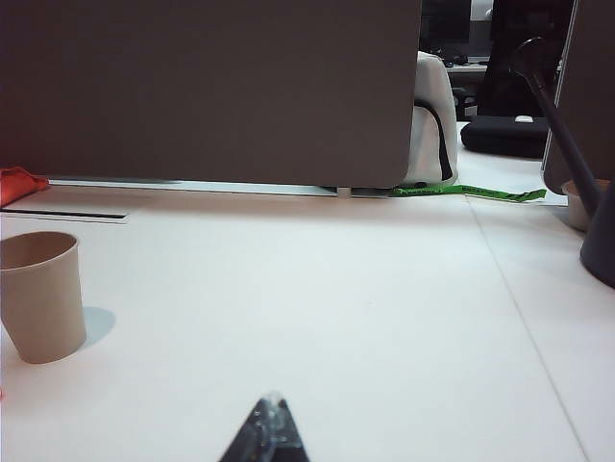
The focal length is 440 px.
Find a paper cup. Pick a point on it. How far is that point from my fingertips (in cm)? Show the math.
Where the fingertips would meet: pixel (272, 400), depth ≈ 9.6 cm
Paper cup: pixel (41, 308), depth ≈ 34.4 cm
Ahead = object depth - fingertip depth = 34.4 - 9.6 = 24.8 cm
Right of the fingertips ≈ -20.3 cm
Down from the fingertips ≈ 2.4 cm
Total distance = sqrt(ahead^2 + right^2 + down^2) = sqrt(24.8^2 + (-20.3)^2 + 2.4^2) = 32.1 cm
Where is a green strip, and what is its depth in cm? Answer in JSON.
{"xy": [459, 188], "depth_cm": 73.4}
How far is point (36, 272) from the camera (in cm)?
32.9
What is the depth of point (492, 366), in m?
0.356
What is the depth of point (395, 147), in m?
0.670
